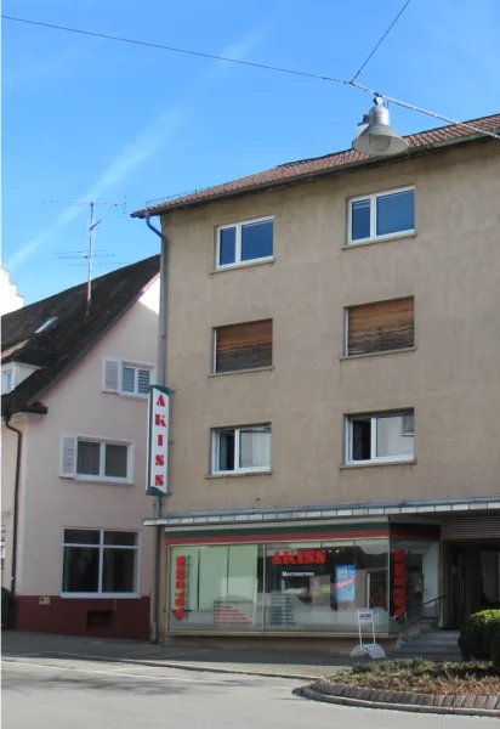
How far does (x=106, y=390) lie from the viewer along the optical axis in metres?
33.0

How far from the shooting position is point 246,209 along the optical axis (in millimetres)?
26922

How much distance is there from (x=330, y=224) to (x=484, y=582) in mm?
8433

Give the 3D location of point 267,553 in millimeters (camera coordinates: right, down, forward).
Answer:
(387, 4150, 25047)

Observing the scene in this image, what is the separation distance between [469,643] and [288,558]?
866 cm

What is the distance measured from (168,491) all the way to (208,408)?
2.20m

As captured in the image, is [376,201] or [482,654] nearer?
[482,654]

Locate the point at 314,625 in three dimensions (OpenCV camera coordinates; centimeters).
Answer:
(137, 549, 2403)

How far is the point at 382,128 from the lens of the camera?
15.1m

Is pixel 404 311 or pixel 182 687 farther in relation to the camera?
pixel 404 311

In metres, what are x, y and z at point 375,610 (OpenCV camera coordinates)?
(2.55, 4.98, 23.09)

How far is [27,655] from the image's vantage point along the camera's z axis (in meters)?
22.3

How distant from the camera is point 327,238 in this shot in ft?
83.2

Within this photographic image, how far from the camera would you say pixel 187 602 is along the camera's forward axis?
26250 millimetres

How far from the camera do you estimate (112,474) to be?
33.1 metres

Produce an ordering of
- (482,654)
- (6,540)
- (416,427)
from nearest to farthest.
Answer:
(482,654)
(416,427)
(6,540)

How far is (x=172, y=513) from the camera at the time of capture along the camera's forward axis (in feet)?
88.1

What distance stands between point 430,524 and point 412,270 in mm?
5283

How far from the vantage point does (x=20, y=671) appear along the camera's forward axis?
18.5 meters

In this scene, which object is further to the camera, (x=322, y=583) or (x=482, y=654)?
(x=322, y=583)

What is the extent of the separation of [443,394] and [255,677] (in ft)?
23.8

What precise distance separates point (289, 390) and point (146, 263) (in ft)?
41.8

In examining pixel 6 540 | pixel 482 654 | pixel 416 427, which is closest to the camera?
pixel 482 654
